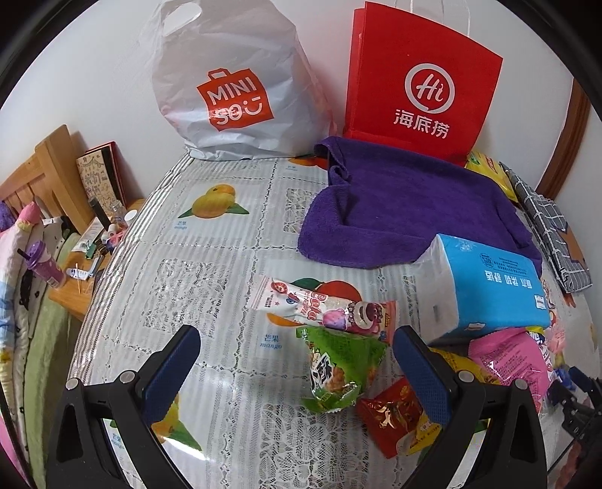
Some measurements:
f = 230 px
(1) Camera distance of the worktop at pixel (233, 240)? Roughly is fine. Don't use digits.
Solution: Twenty-three centimetres
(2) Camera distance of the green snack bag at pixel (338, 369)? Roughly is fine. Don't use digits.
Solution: Twelve centimetres
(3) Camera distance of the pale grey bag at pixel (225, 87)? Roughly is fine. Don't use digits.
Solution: Twenty-three centimetres
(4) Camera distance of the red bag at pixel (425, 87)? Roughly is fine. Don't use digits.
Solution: Twenty-three centimetres
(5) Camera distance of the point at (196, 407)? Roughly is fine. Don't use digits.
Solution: Fourteen centimetres
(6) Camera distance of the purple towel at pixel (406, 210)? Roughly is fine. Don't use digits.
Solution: Twenty-seven centimetres
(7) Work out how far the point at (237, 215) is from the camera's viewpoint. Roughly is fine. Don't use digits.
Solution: Twenty-five centimetres
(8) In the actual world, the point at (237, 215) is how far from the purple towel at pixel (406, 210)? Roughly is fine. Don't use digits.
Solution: Twenty-one centimetres
